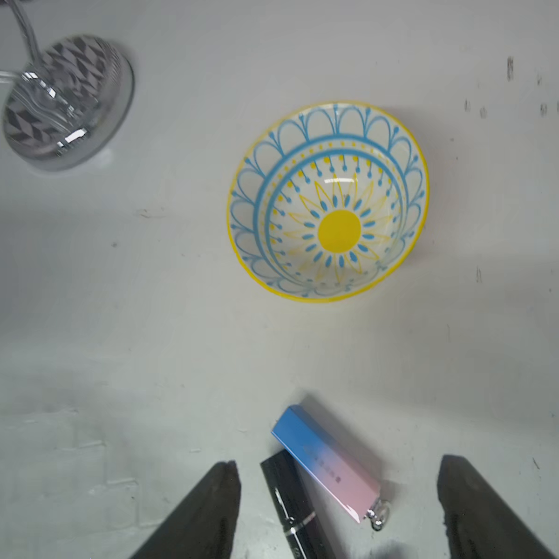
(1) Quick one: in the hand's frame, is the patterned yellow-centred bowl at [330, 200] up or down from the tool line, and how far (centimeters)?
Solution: You'd move 4.4 cm up.
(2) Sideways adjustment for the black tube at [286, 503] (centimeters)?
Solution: Maybe 2.6 cm left.
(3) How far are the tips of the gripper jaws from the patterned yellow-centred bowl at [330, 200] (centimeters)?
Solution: 17.0 cm, roughly.
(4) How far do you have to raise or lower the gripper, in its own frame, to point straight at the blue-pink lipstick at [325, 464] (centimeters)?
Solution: You'd move 7.8 cm down.
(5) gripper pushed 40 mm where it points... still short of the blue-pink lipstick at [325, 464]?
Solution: yes
